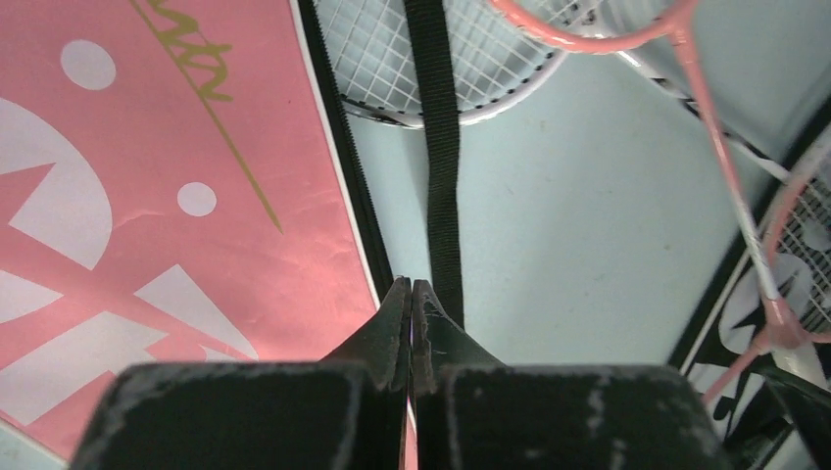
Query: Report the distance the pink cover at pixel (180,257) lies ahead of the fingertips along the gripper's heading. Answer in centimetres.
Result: 3.9 centimetres.
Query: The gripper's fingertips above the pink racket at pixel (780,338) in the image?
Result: Yes.
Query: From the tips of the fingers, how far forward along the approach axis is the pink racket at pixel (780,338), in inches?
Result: 2.3 inches.
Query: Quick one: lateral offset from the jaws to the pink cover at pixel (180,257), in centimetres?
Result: 11.1 centimetres left.
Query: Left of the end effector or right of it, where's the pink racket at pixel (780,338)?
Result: Right.
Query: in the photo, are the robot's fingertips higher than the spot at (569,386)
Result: Yes.
